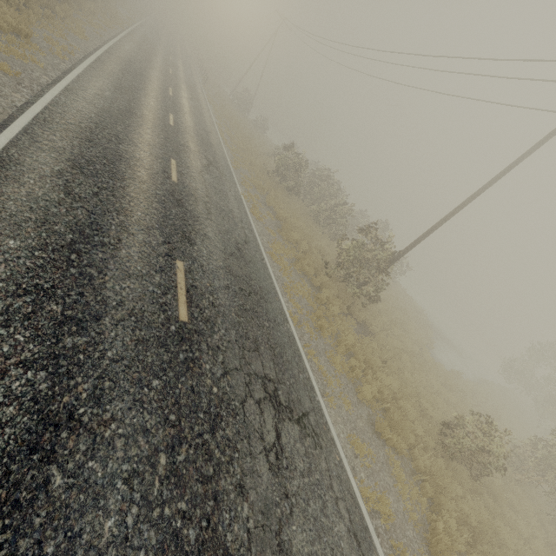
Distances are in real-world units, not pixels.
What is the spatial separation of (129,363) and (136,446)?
1142 millimetres

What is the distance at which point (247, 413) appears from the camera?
4898 mm

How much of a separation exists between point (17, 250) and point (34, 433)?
2745mm

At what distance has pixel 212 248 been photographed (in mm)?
7953

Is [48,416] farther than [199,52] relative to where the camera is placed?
No

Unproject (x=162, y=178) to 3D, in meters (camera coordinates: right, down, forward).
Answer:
(-3.65, -3.15, 8.81)

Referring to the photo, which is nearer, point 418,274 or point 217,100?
point 217,100

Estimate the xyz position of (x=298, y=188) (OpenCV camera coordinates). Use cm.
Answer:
(155, -677, 2114)

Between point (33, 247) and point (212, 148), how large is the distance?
1306 centimetres

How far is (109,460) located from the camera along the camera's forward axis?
3.19 meters

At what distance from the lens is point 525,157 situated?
1102 centimetres

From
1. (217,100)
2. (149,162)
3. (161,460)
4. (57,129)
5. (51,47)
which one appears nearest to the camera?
(161,460)

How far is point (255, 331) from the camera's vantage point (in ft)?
22.1

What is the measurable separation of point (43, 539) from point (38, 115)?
8589 millimetres

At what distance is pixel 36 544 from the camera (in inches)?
96.6

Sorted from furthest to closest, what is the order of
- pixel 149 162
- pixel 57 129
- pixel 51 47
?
pixel 51 47 → pixel 149 162 → pixel 57 129

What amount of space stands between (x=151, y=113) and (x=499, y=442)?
1826 centimetres

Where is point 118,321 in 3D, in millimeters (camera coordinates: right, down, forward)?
(-2547, 687, 4441)

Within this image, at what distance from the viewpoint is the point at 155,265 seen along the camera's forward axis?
231 inches

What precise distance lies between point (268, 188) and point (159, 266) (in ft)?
45.7

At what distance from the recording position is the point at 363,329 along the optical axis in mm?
13453

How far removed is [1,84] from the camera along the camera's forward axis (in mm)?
6980

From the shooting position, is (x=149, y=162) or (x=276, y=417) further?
(x=149, y=162)
